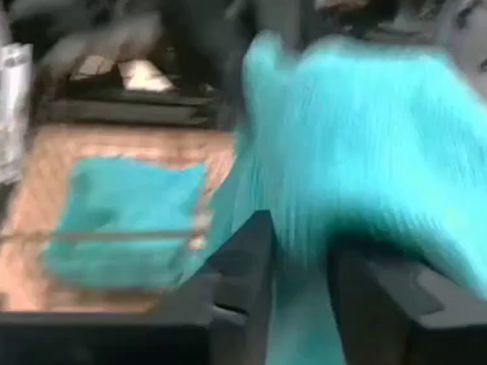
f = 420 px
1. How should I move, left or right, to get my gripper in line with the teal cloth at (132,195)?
Left.
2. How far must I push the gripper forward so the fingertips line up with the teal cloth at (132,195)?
~28.5cm.
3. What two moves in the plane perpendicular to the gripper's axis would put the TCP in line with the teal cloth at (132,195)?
Left by 14.3cm, down by 13.3cm.
